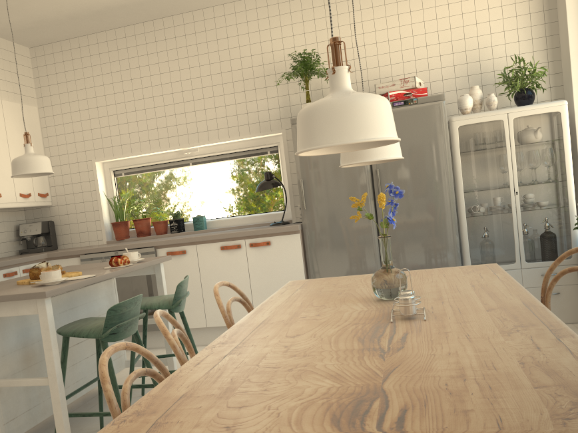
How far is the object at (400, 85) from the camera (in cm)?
457.1
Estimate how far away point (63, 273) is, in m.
3.147
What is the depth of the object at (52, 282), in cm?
288.4
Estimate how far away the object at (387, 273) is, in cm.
196.3
